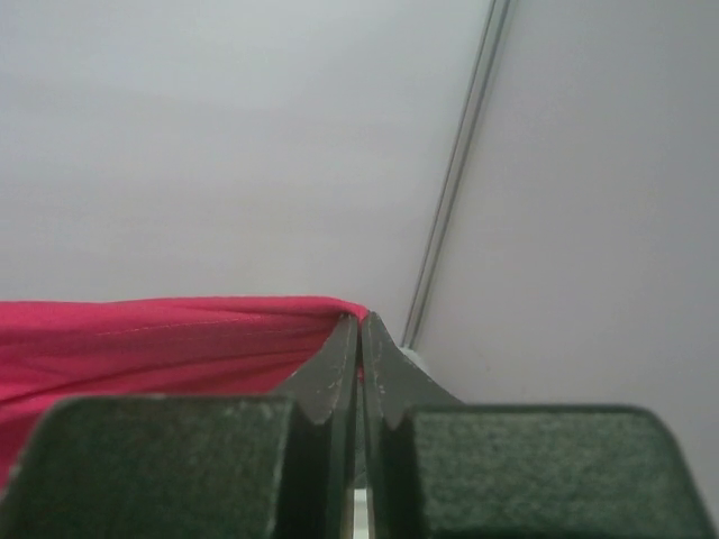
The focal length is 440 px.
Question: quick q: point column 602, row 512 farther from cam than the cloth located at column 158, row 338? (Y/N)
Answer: N

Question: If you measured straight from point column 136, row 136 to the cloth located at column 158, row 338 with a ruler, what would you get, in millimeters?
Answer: 664 millimeters

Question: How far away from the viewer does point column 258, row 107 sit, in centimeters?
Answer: 71.1 centimeters

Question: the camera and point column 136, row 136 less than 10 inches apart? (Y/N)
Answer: N

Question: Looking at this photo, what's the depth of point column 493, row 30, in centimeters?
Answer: 69.8 centimeters

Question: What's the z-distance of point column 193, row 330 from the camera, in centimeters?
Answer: 15.8 centimeters

